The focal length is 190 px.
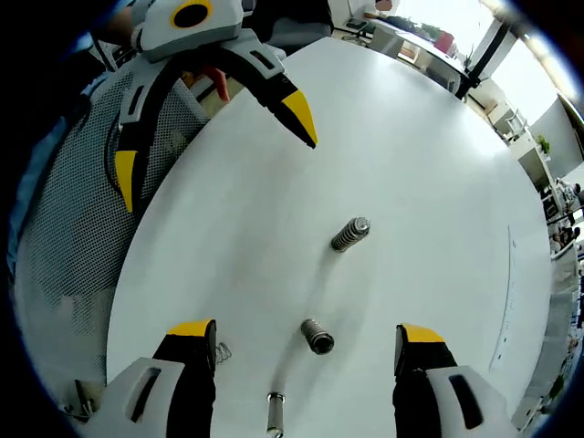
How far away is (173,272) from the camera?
16.2cm

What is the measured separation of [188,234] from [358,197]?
0.183m

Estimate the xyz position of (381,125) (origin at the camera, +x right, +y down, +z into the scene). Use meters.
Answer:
(0.125, -0.163, 0.244)

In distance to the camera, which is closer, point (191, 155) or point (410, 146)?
point (191, 155)

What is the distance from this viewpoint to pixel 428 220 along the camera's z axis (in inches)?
8.04

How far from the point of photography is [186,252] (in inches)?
6.66

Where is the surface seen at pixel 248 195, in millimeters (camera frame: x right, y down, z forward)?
(-52, -38, 192)

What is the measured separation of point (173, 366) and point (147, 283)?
124 millimetres

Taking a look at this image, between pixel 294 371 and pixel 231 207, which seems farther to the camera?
pixel 231 207

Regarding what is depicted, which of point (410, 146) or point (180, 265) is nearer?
point (180, 265)

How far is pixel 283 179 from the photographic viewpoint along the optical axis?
7.89 inches

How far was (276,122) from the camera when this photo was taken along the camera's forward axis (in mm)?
224

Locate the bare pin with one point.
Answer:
(275,403)

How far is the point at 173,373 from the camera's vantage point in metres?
0.066

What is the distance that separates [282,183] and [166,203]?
135 mm

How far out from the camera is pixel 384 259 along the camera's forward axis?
7.29 inches

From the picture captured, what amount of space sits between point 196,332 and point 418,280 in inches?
8.57

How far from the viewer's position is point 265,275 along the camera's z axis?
0.171 meters
